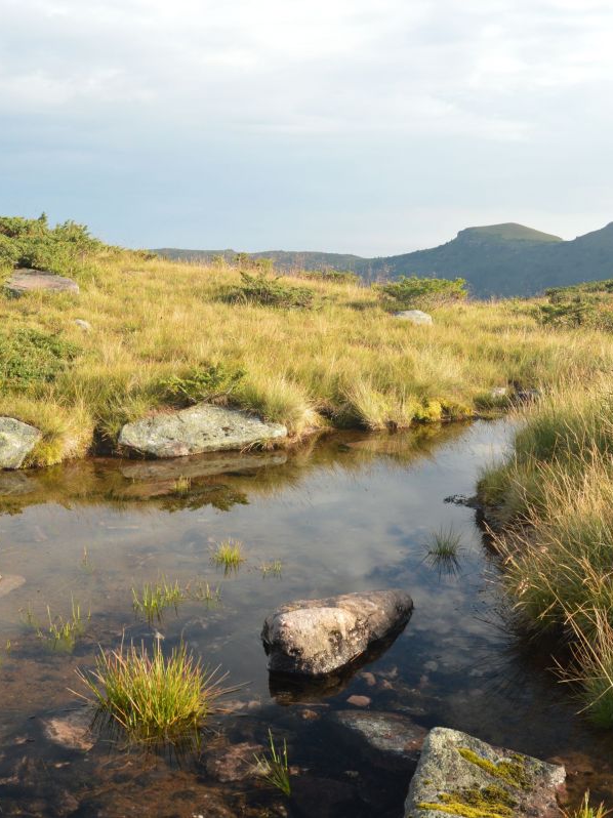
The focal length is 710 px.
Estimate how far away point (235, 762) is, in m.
3.592
